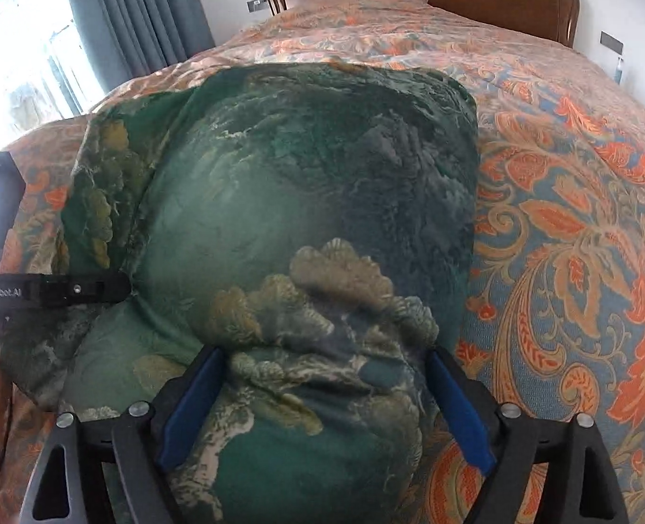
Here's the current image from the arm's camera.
How far are the spot at column 228, row 50 and the spot at column 390, row 226 from each other? (in cm) 106 cm
Is the separation between the spot at column 390, row 226 and the camera under 30 cm? Reply YES or NO. YES
Need depth of the spot at column 348, row 273 from the camera. (in cm) 10 cm
Depth check: is the spot at column 451, row 148 in front of the spot at column 363, row 159 from the camera's point of view? Reply YES or NO. NO
Tell me the distance between the camera and the spot at column 105, row 261. (in cm) 15 cm
